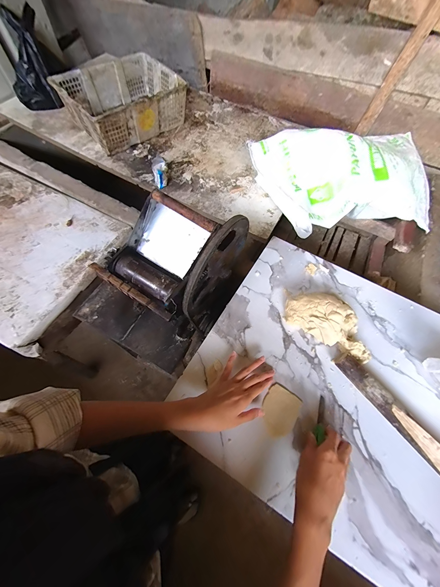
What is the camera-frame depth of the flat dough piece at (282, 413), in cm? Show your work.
Opposite edges: (277, 383), (277, 437)
Real size across the view ≈ 9.7 cm
Size in the image = 437 - 383 = 54 px
Focal length ≈ 230 px
Distance from the camera = focal length * real size / size in the image = 230 * 9.7 / 54 = 41.3 cm
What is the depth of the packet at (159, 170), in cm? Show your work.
Opposite edges: (156, 155), (164, 187)
Real size across the view ≈ 13.4 cm
Size in the image = sqrt((164 - 156)^2 + (187 - 155)^2) = 33 px
Distance from the camera = focal length * real size / size in the image = 230 * 13.4 / 33 = 93.4 cm
